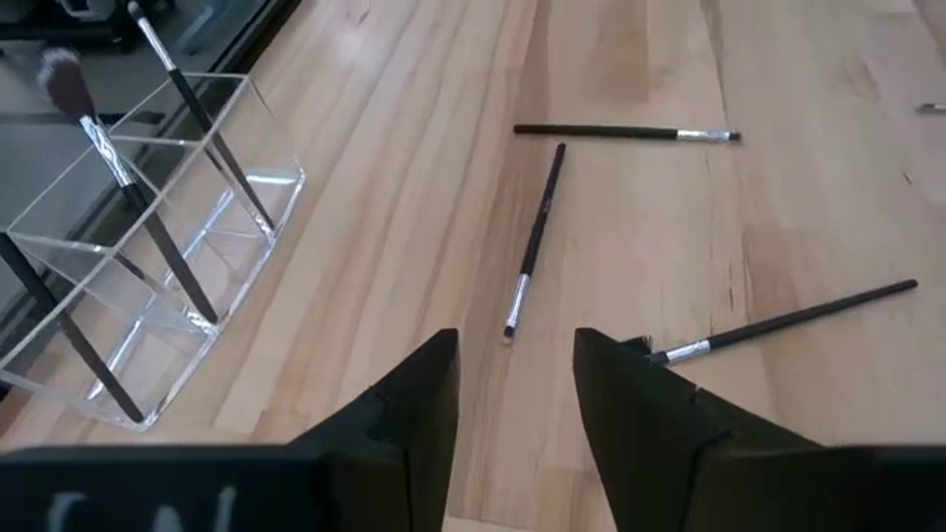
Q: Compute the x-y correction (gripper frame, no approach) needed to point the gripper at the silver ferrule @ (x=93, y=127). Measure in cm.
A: left: 20.8 cm, then up: 4.1 cm
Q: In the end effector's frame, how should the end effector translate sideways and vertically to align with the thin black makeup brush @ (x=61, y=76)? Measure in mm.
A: left: 218 mm, then up: 66 mm
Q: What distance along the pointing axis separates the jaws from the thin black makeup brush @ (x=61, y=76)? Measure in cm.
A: about 15.8 cm
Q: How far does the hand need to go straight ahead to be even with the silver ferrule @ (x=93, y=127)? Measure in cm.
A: about 15.7 cm
